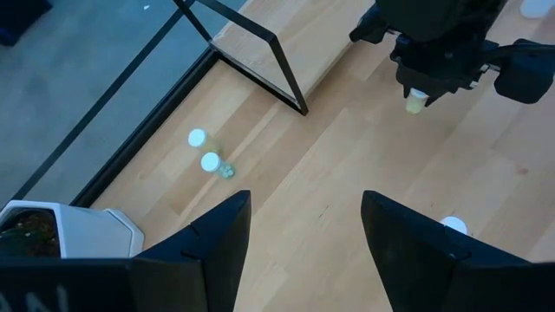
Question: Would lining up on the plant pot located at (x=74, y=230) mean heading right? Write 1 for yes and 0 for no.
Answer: 0

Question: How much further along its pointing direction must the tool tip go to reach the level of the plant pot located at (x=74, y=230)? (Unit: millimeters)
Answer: 187 mm

